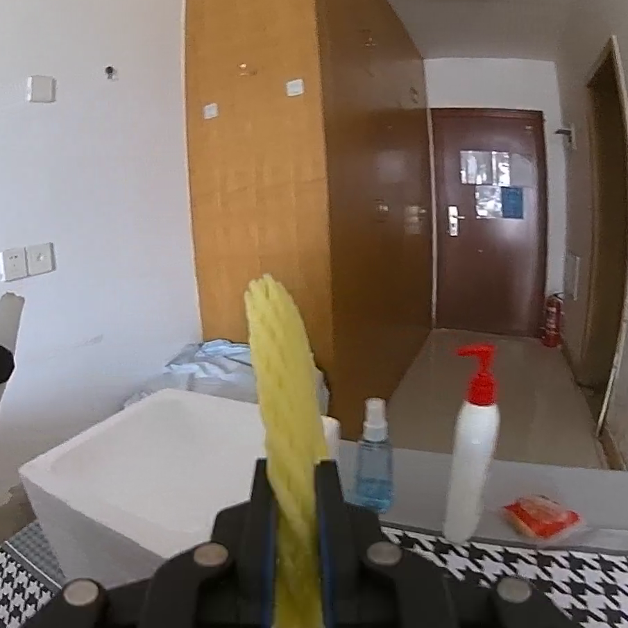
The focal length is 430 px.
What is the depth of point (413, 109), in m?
2.614
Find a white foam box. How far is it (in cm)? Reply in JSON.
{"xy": [126, 495], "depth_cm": 33.2}
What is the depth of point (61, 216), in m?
1.092
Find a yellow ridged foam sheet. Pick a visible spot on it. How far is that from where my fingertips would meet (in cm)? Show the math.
Where the fingertips would meet: at (298, 479), depth ≈ 12.9 cm
Yellow ridged foam sheet: at (284, 373), depth ≈ 11.0 cm
Forward = object depth - fingertip depth = 11.0 - 12.9 = -1.9 cm
Right of the fingertips ≈ -0.4 cm
Down from the fingertips ≈ -3.3 cm
Total distance = √(forward² + right² + down²) = √((-1.9)² + (-0.4)² + (-3.3)²) = 3.8 cm
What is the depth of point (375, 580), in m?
0.068
